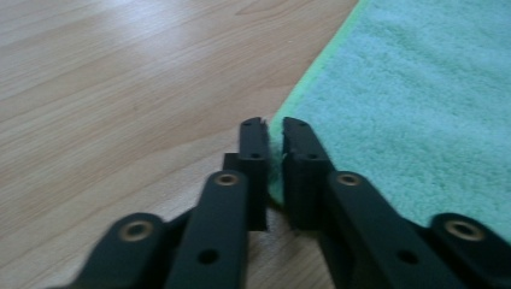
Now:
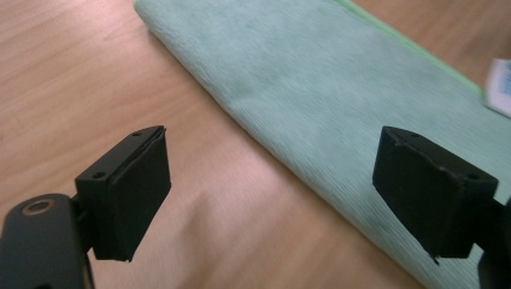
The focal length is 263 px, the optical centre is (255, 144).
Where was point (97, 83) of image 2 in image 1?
[236, 59]
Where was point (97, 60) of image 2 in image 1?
[232, 35]
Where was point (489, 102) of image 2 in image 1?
out of view
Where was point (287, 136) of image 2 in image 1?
[480, 148]
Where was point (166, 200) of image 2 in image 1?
hidden
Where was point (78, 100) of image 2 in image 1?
[218, 75]
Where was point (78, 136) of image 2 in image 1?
[224, 117]
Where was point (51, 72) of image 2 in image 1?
[182, 41]
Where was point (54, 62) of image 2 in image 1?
[185, 30]
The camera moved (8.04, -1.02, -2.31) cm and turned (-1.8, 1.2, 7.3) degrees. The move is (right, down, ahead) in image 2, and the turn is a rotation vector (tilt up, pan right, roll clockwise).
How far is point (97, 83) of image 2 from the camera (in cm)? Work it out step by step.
Match in image 1: (236, 59)
Lens distortion: small
With the camera's turn undone = (236, 59) rotated by (1.8, -1.2, -7.3) degrees = (219, 53)
Shift in x = 219 - 97 = 122 px
Pixels from centre = 219 - 255 = -36 px
Depth = (focal length × move right - pixels from centre × move ahead) / shift = (263 × 8.04 - (-36) × (-2.31)) / 122 = (2114.52 - 83.16) / 122 = 2031.36 / 122 = 16.7 cm
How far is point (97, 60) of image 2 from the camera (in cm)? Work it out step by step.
Match in image 1: (232, 35)
Lens distortion: small
With the camera's turn undone = (232, 35) rotated by (1.8, -1.2, -7.3) degrees = (212, 29)
Shift in x = 212 - 97 = 115 px
Pixels from centre = 212 - 255 = -43 px
Depth = (focal length × move right - pixels from centre × move ahead) / shift = (263 × 8.04 - (-43) × (-2.31)) / 115 = (2114.52 - 99.33) / 115 = 2015.19 / 115 = 17.5 cm
